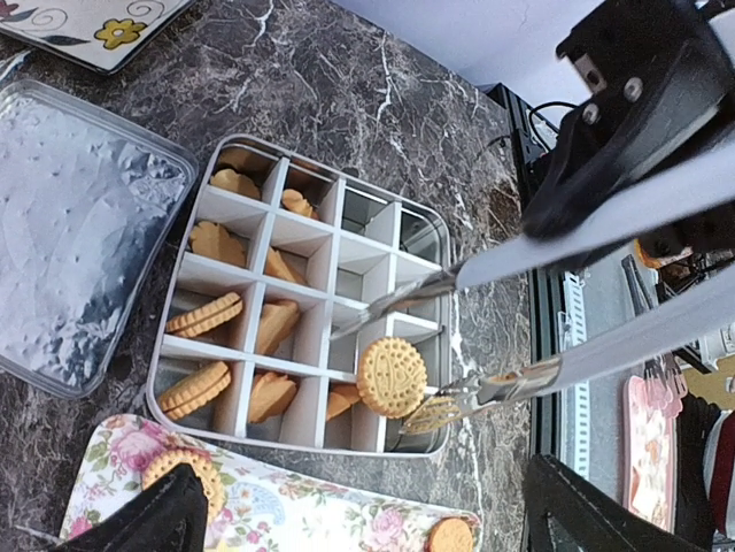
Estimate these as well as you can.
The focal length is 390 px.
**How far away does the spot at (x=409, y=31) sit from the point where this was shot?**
50 centimetres.

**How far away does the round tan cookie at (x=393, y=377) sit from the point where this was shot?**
22 centimetres.

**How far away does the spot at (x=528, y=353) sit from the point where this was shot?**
39 centimetres.

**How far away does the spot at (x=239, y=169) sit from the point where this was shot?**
26 centimetres.

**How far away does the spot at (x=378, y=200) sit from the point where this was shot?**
29 centimetres.

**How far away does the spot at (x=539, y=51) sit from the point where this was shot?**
53 centimetres.

